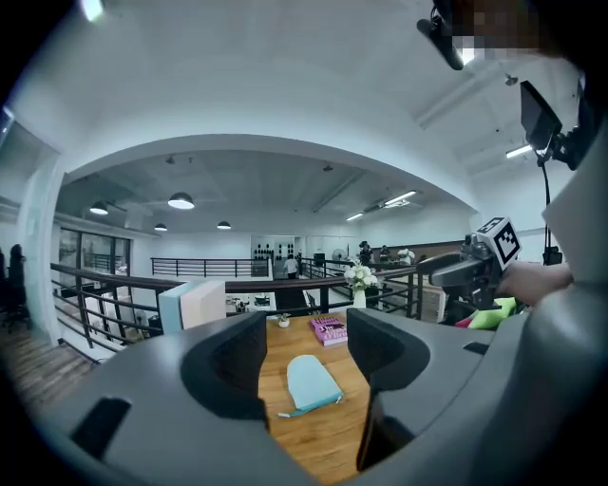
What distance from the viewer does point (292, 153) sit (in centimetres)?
121.9

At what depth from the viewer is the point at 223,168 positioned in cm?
308.3

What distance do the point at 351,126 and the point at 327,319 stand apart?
1.828 m

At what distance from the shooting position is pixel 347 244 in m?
6.379

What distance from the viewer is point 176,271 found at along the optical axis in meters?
4.966

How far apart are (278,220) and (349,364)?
5982 mm

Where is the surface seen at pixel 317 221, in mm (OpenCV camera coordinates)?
(592, -884, 6438)

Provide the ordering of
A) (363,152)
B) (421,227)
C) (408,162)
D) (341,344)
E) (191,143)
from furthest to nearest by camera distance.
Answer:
(421,227), (408,162), (363,152), (191,143), (341,344)

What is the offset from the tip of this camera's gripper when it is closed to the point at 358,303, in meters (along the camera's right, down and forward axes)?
(0.306, 0.310, 0.659)

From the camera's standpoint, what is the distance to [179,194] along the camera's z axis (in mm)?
2029

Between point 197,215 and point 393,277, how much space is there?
6.840 m

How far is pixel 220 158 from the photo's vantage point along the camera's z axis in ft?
8.973

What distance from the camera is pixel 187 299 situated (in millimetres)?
284

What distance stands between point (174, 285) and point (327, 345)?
1.056 meters

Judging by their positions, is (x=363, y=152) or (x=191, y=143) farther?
(x=363, y=152)

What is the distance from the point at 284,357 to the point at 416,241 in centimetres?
567.6

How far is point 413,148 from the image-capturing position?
159.3 cm

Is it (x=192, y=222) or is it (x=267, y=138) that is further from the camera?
(x=192, y=222)

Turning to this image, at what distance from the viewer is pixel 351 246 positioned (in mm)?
6422

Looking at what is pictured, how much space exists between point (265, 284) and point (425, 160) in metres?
2.690

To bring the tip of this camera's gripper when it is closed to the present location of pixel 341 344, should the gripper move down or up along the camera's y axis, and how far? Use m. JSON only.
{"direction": "down", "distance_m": 0.433}

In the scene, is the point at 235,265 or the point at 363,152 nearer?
the point at 363,152

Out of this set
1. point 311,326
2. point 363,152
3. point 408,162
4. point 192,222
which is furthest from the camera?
point 192,222

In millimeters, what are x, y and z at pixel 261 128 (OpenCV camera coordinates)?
(-355, -932, 982)

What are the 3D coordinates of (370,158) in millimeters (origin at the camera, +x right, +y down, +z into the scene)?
(665, -839, 1274)

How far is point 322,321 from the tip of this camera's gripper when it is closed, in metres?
0.791

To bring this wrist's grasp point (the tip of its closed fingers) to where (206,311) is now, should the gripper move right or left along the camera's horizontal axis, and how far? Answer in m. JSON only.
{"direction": "left", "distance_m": 0.274}
